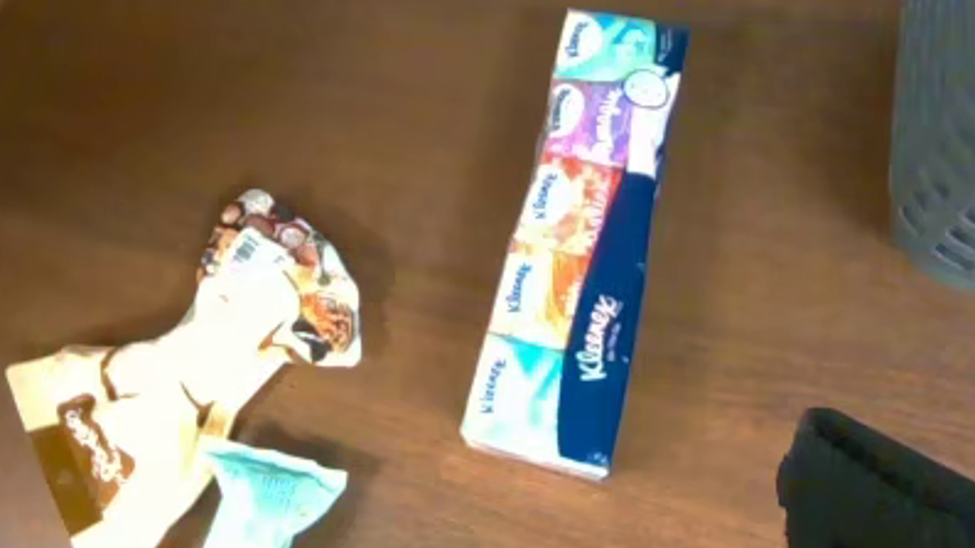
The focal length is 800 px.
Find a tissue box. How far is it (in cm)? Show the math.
Position in the image: (578, 244)
Endpoints: (516, 223), (647, 256)
Size in the image = sqrt((647 - 516)^2 + (256 - 223)^2) = 135 px
Real size: about 7.1 cm
Distance from the camera = focal length * real size / size in the image = 800 * 7.1 / 135 = 42.1 cm
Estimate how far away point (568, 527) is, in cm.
41.4
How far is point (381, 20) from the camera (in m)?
0.603
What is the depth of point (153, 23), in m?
0.652
